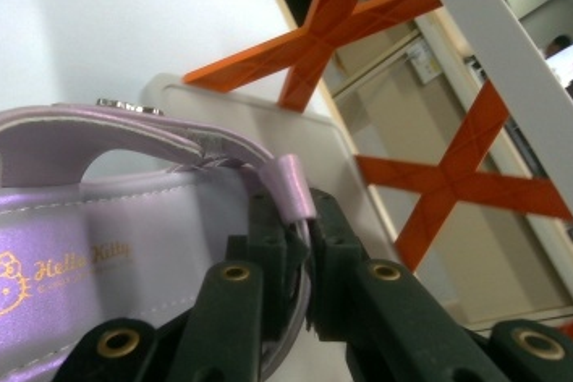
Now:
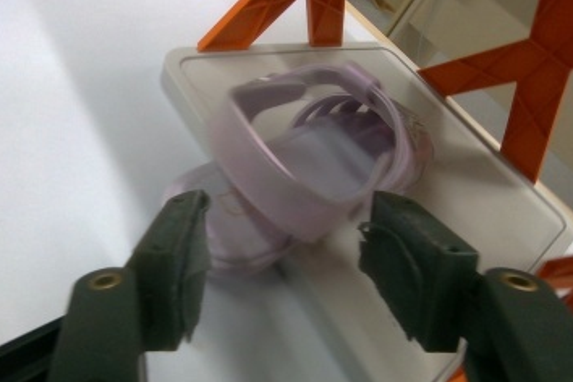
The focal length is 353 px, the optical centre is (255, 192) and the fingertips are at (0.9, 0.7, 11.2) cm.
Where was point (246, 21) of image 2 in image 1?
[233, 73]
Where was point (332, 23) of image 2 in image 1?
[302, 95]
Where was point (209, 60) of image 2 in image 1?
[190, 93]
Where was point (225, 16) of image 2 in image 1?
[218, 63]
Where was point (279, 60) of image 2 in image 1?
[248, 112]
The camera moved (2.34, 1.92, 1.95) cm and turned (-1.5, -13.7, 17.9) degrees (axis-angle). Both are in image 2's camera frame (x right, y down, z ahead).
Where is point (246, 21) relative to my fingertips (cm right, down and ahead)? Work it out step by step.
Same point in image 1: (233, 73)
Lens distortion: small
With the camera's turn undone = (233, 73) rotated by (1.5, 13.7, -17.9) degrees = (279, 62)
Parallax in y = 62 - 21 = 41 px
Pixels from centre = 62 - 192 = -130 px
Depth = (focal length × move down - pixels from centre × move ahead) / parallax = (353 × 1.92 - (-130) × 1.95) / 41 = (677.76 - (-253.5)) / 41 = 931.26 / 41 = 22.7 cm
Right of the camera = (x - centre x) × depth / focal length = (246 - 255) × 22.7 / 353 = -0.6 cm
Down from the camera = (y - centre y) × depth / focal length = (21 - 192) × 22.7 / 353 = -11.0 cm
Offset = (right, down, depth) - fingertips = (-0.6, -11.0, 22.7) - (0.9, 0.7, 11.2) = (-1.5, -11.7, 11.5) cm
Is that point where the fingertips would close? no
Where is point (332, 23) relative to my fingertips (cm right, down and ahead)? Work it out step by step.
Same point in image 1: (302, 95)
Lens distortion: small
With the camera's turn undone = (302, 95) rotated by (1.5, 13.7, -17.9) degrees = (355, 56)
Parallax in y = 56 - 23 = 33 px
Pixels from centre = 56 - 192 = -136 px
Depth = (focal length × move down - pixels from centre × move ahead) / parallax = (353 × 1.92 - (-136) × 1.95) / 33 = (677.76 - (-265.2)) / 33 = 942.96 / 33 = 28.6 cm
Right of the camera = (x - centre x) × depth / focal length = (332 - 255) × 28.6 / 353 = 6.2 cm
Down from the camera = (y - centre y) × depth / focal length = (23 - 192) × 28.6 / 353 = -13.7 cm
Offset = (right, down, depth) - fingertips = (6.2, -13.7, 28.6) - (0.9, 0.7, 11.2) = (5.3, -14.4, 17.4) cm
Is that point where the fingertips would close? no
